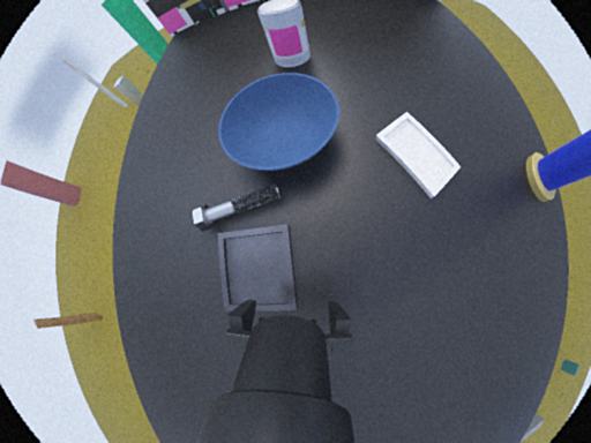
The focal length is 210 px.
- What left-right shift would put the TCP in line with the bowl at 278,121? Reply in plain English.
- 27 millimeters to the left, approximately.
- Need to align with the can: what's my horizontal and vertical correction? Reply in plain English.
- Shift it 16 millimeters to the left and 341 millimeters up.
- What is the projected distance from the fingertips to the bolt along the approach direction? Reply in plain English.
- Around 83 millimeters forward.
- you're the gripper. is the tray at 418,154 less than 100 millimeters from your fingertips?
- no
